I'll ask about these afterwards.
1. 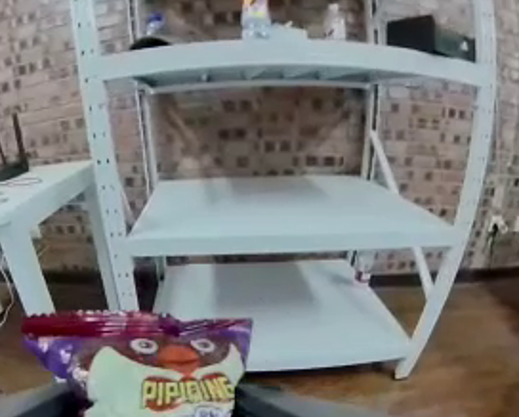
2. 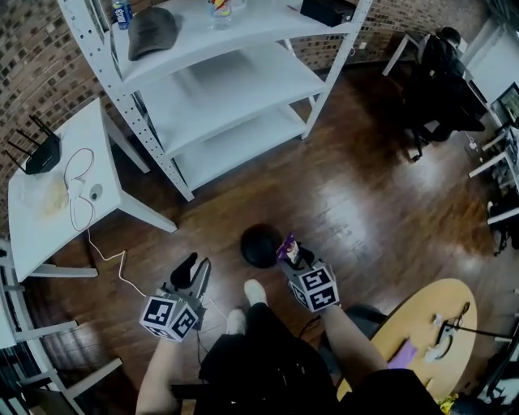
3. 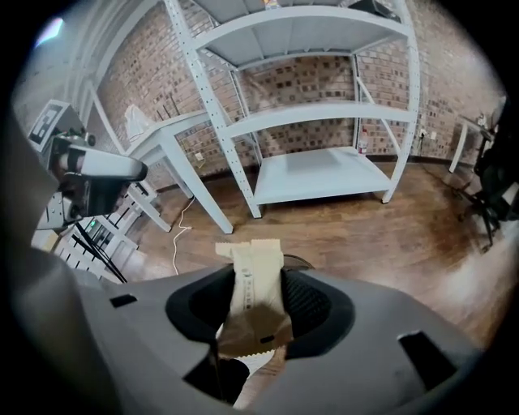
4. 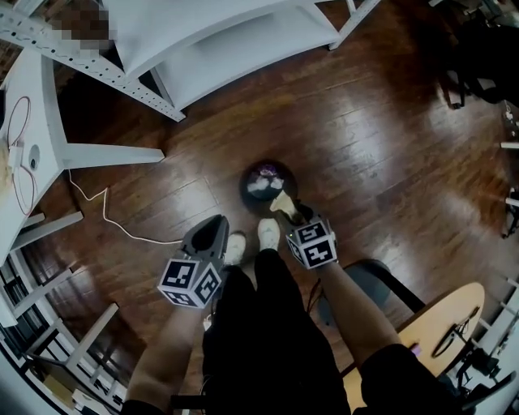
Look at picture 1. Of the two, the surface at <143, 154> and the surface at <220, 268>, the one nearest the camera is the surface at <143, 154>.
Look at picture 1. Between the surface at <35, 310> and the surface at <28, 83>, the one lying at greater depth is the surface at <28, 83>.
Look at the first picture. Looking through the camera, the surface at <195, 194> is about 40.2 in away.
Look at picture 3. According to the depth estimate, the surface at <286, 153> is 46.3 in from the camera.
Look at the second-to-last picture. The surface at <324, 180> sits 28.1 in from the camera.
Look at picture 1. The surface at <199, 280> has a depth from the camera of 49.0 in.
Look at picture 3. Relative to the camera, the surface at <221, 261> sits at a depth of 28.4 in.
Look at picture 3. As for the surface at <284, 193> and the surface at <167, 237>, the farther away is the surface at <167, 237>.
